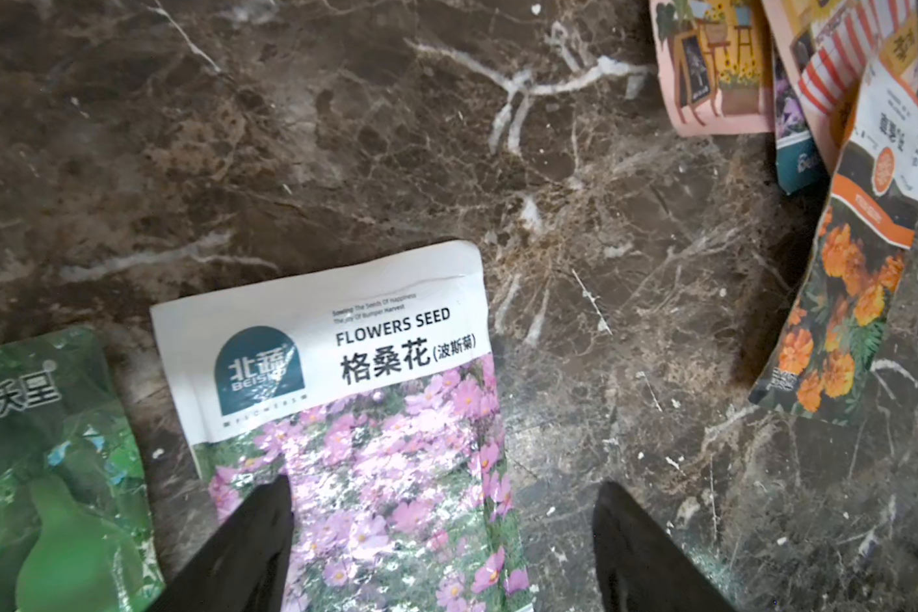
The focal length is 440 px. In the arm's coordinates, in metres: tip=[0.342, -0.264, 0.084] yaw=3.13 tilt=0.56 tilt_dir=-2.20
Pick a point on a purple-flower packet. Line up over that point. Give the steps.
Purple-flower packet: at (331, 373)
Spot straight below the gripper: (374, 407)
Error right in the picture ~ -0.015 m
Error up in the picture ~ 0.013 m
Picture right, in the arm's axes = (cos(yaw), sin(yaw)) = (cos(3.13), sin(3.13)) = (-1.000, 0.012)
Picture up, in the arm's axes = (-sin(yaw), cos(yaw)) = (-0.012, -1.000)
Move = error right * picture right + error up * picture up = -0.015 * (-1.000, 0.012) + 0.013 * (-0.012, -1.000) = (0.015, -0.013) m
New position = tip + move = (0.342, -0.264) + (0.015, -0.013) = (0.357, -0.277) m
Distance to move = sqrt(0.015**2 + (-0.013)**2) = 0.01985 m
Lined up already (within 0.02 m)? 0.01985 < 0.02, so yes
